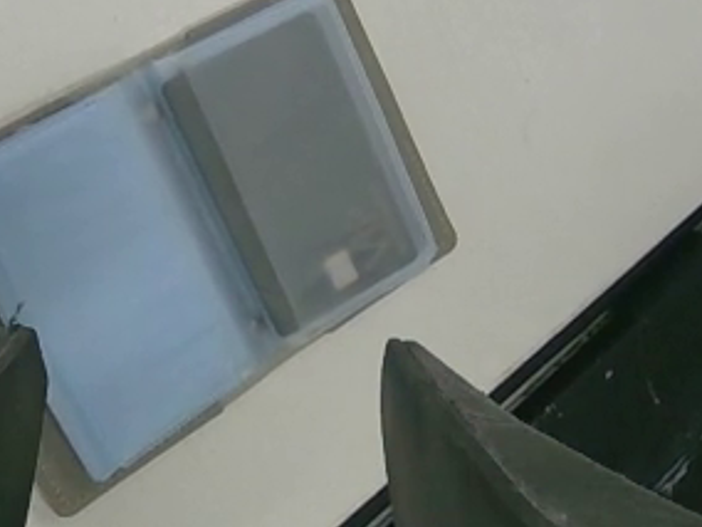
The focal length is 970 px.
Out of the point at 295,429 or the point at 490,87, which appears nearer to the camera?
the point at 295,429

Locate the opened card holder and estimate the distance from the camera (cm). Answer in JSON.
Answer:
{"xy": [154, 223], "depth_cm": 26.8}

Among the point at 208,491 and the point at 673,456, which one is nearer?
the point at 208,491

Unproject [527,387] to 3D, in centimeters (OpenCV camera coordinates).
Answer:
(6.4, 4.5, 36.7)

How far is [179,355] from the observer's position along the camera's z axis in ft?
0.899

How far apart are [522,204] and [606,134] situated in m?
0.050

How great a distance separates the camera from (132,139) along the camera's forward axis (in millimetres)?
263

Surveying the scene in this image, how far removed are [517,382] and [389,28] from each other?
0.136m

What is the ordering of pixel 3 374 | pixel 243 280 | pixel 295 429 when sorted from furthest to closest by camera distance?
pixel 295 429
pixel 243 280
pixel 3 374

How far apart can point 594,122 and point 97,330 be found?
0.691 ft

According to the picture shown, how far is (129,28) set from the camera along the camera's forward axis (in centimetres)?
27.0

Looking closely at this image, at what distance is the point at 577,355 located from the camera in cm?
38.1

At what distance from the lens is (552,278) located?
369 millimetres

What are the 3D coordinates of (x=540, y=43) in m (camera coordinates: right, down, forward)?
(0.067, -0.080, 0.358)

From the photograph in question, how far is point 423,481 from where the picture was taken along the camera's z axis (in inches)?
4.47

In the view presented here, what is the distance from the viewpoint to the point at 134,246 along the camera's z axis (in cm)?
26.5

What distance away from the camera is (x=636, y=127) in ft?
1.277

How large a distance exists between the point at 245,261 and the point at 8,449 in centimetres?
16.0
